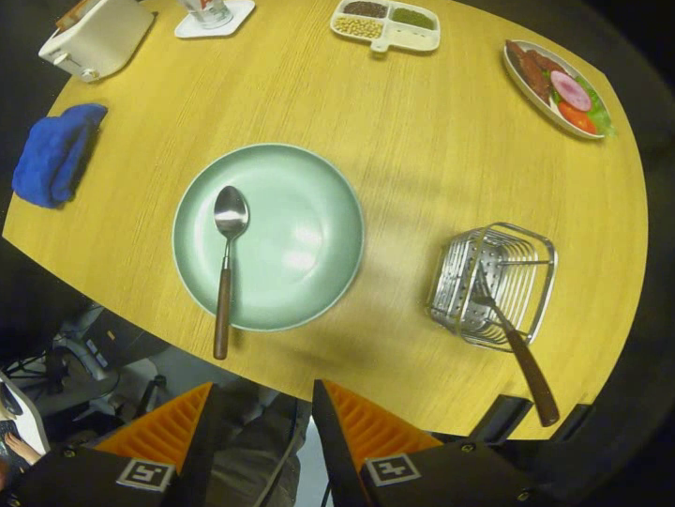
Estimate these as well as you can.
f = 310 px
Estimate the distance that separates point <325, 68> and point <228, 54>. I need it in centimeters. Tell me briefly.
A straight line from point <325, 68> to point <228, 54> would be 15.7cm long.
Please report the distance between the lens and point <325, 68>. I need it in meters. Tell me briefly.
The depth of point <325, 68> is 0.341m.
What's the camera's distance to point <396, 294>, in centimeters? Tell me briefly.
The distance between the lens and point <396, 294> is 31.9cm.
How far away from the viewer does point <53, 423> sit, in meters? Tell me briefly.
The camera is separated from point <53, 423> by 0.716m.
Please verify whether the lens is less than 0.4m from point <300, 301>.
Yes
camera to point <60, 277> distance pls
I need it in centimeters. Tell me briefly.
From the viewpoint of this photo, point <60, 277> is 34.6cm away.
